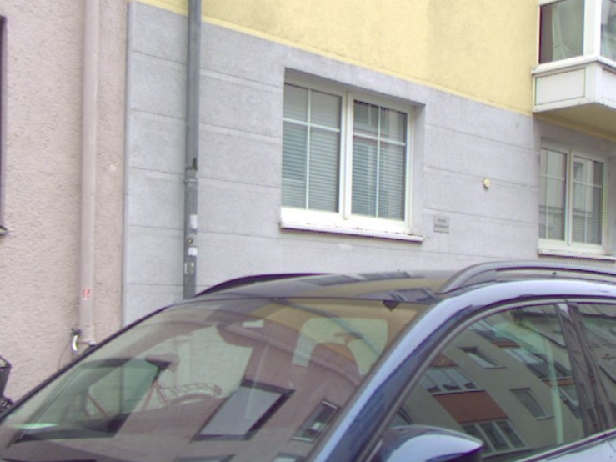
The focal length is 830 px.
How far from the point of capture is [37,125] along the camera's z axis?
5452mm

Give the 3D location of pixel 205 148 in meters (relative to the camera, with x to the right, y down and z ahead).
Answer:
(-0.80, -0.61, 6.40)

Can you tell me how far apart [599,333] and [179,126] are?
427 centimetres

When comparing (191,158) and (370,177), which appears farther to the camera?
(370,177)

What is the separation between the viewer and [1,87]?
210 inches

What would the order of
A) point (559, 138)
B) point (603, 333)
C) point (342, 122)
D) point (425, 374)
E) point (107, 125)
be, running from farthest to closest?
point (559, 138)
point (342, 122)
point (107, 125)
point (425, 374)
point (603, 333)

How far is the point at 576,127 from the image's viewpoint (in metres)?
10.3

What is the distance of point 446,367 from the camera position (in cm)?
315

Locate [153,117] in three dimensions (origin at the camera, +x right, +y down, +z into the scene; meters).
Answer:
(-1.13, -0.79, 6.06)

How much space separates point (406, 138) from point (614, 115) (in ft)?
10.9

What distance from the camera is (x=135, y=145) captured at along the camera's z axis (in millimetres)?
5951

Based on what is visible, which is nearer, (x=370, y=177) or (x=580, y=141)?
(x=370, y=177)

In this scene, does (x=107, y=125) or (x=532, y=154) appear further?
(x=532, y=154)

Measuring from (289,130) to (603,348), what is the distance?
5034 mm

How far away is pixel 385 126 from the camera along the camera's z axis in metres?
8.15

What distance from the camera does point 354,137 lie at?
774cm

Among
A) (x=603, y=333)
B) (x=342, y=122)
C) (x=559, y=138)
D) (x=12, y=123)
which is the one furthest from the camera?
(x=559, y=138)

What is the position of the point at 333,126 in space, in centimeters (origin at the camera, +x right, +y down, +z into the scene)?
(21, -90, 760)

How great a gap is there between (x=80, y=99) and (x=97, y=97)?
135 millimetres

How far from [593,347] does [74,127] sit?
4121 millimetres

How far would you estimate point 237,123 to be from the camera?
662cm

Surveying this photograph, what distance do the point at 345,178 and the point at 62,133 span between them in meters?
2.92

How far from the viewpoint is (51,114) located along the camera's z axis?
18.2 feet
